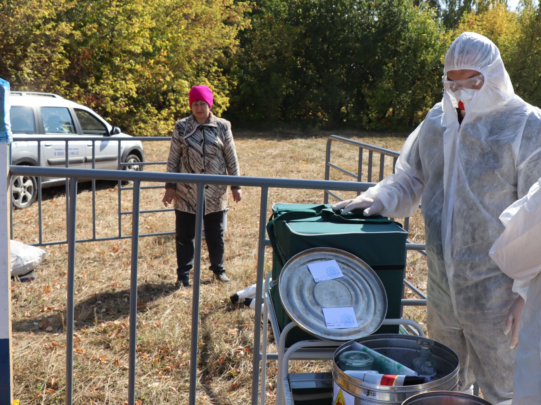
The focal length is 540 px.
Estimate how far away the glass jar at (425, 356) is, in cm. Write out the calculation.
Edges: (428, 339), (428, 380)
Real size ≈ 13.0 cm
Size in pixels = 380 − 339 = 41 px
Distance = focal length × real size / size in pixels = 540 × 13.0 / 41 = 171.2 cm
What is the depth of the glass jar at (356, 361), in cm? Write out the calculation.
Edges: (338, 361), (374, 360)
Real size ≈ 10.4 cm
Size in pixels = √((374 − 338)² + (361 − 360)²) = 36 px
Distance = focal length × real size / size in pixels = 540 × 10.4 / 36 = 156.0 cm
